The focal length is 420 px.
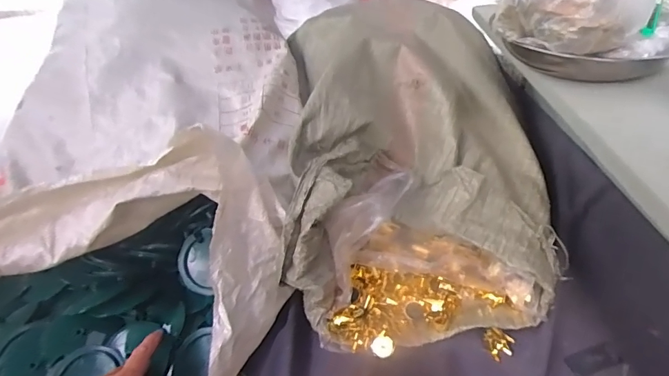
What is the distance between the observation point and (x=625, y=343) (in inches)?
18.33

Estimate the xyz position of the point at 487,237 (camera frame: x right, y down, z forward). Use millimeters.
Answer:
(182, 59, 491)

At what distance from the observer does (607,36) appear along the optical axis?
18.97 inches

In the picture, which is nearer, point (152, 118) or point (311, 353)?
point (311, 353)

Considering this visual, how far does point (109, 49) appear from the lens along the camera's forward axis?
0.750 m

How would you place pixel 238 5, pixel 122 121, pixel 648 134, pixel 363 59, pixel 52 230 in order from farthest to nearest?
pixel 238 5 → pixel 122 121 → pixel 363 59 → pixel 52 230 → pixel 648 134

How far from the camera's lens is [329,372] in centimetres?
46.4

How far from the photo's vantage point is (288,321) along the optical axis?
503mm

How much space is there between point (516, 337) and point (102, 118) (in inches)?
27.38

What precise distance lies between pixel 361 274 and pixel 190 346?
0.220 metres

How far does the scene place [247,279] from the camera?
47.5 centimetres

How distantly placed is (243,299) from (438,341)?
226 millimetres

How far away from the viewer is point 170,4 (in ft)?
2.580

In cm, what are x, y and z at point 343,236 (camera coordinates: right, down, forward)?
(1.1, 5.5, 48.5)

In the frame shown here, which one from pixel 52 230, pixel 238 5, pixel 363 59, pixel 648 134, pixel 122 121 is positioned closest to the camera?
pixel 648 134

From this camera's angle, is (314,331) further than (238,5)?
No

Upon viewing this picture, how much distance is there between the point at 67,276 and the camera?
54.4 cm

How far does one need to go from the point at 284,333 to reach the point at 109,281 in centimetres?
22.5

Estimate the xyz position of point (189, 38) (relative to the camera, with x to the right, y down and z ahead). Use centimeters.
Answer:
(-26.9, -27.7, 78.1)

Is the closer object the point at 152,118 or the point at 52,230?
the point at 52,230

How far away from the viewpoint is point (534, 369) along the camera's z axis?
0.441 m

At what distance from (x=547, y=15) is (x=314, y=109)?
31.5cm

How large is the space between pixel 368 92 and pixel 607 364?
432mm
